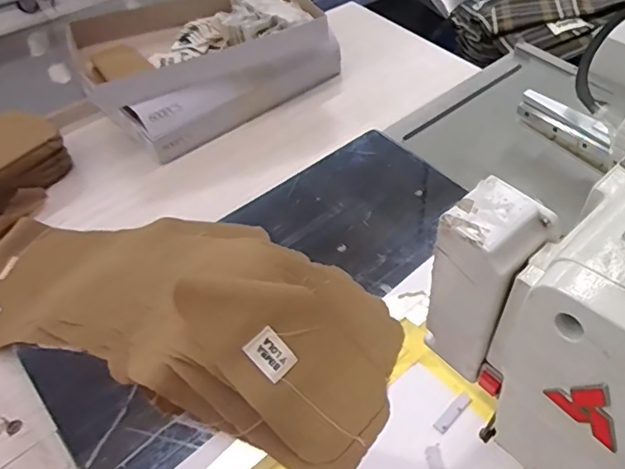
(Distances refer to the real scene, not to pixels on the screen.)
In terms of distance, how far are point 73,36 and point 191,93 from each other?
0.614ft

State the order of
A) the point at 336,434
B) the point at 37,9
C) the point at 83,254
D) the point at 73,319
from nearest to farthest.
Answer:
the point at 336,434
the point at 73,319
the point at 83,254
the point at 37,9

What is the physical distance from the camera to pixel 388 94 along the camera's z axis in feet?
2.60

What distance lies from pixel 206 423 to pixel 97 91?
0.41m

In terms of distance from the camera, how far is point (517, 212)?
0.866 feet

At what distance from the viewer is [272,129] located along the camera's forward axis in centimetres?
72.5

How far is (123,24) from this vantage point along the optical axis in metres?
0.76

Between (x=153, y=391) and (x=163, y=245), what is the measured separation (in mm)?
153

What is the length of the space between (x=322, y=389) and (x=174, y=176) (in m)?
0.34

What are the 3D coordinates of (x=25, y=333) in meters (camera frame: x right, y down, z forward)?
(-0.260, 0.089, 0.540)

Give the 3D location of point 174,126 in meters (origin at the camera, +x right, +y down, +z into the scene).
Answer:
(-0.167, -0.134, 0.684)

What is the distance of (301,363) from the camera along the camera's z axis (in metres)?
0.46

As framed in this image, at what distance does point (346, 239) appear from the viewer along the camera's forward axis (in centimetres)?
57.5

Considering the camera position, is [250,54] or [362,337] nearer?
[362,337]

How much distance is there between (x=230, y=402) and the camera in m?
0.45

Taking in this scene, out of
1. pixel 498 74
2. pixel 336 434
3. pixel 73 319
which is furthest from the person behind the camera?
pixel 498 74

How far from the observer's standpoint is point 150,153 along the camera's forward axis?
2.231 feet

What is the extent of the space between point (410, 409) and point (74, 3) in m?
0.99

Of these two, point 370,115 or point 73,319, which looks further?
point 370,115

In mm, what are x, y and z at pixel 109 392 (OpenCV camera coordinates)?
(-167, 131, 487)

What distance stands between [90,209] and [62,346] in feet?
0.61

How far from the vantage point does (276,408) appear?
45.2cm

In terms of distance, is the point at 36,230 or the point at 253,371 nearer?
the point at 253,371
